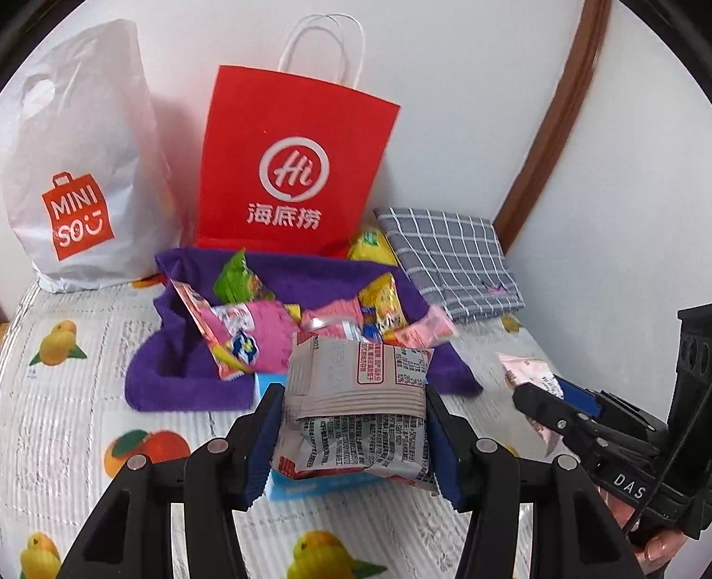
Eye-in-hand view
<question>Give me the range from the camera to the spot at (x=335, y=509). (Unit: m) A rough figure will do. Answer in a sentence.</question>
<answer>It's roughly 0.18 m from the lens.</answer>
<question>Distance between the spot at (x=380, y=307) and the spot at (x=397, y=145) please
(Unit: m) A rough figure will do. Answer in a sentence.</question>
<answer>I'd say 0.31 m.</answer>
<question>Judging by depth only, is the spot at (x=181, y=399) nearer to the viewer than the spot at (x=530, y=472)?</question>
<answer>No.</answer>
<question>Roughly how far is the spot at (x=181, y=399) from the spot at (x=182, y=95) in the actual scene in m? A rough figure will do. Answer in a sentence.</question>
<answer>They're about 0.39 m apart.</answer>
